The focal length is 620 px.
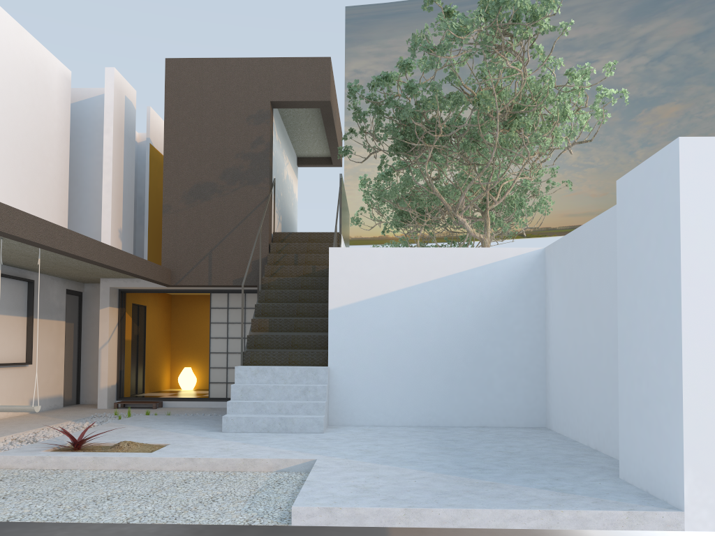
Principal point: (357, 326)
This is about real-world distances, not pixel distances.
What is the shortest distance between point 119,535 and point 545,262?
5.67 metres

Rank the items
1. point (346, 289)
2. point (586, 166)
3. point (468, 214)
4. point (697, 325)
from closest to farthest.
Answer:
point (697, 325)
point (346, 289)
point (468, 214)
point (586, 166)

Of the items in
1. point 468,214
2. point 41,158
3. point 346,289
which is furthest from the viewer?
point 468,214

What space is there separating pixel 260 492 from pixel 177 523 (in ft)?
2.95

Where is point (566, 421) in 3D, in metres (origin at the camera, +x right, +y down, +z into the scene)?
(2.32, 1.05, 6.83)

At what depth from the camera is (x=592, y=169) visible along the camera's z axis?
1994 cm

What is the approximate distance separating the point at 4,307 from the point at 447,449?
6.69 metres

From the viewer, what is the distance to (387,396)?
7725mm

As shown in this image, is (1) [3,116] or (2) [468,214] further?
(2) [468,214]

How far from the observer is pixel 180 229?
33.0 feet

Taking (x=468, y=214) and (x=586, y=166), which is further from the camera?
(x=586, y=166)

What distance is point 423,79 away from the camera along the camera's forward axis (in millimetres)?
22075

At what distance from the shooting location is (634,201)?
437 cm

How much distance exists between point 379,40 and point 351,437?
19648 millimetres

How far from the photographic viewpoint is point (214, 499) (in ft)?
14.2

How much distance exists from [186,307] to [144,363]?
6.38 feet

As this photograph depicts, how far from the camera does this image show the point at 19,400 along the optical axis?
9186 millimetres

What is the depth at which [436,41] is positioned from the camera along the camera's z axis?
22.0 metres

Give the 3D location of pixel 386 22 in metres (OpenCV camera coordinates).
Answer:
(1.06, -11.07, 22.46)

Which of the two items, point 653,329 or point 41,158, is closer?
point 653,329

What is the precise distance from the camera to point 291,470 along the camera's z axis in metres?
5.33

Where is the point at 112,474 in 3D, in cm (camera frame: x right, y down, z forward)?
(-205, 124, 515)

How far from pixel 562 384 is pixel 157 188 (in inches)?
363
